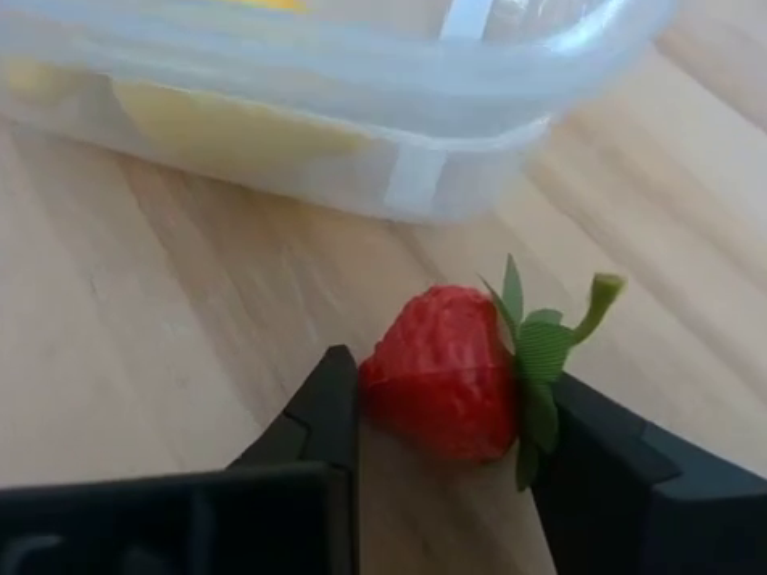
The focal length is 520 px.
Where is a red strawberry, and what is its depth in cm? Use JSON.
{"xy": [437, 380], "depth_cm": 9.0}
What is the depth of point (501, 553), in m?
0.100
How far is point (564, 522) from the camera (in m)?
0.084
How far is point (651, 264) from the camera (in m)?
0.121
